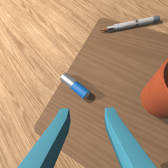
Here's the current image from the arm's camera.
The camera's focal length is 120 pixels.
Which is farther out, the battery near x=75, y=85 or the spot at pixel x=154, y=102?
=> The battery near x=75, y=85.
What's the z-distance of the marker near x=131, y=24 from the camera?
=> ~10.9 inches.
does the camera sit more than 20 inches from the spot at pixel x=86, y=89
(Y/N)
=> N.
Distance from the spot at pixel x=154, y=102 to the marker near x=131, y=24?
=> ~7.9 inches.
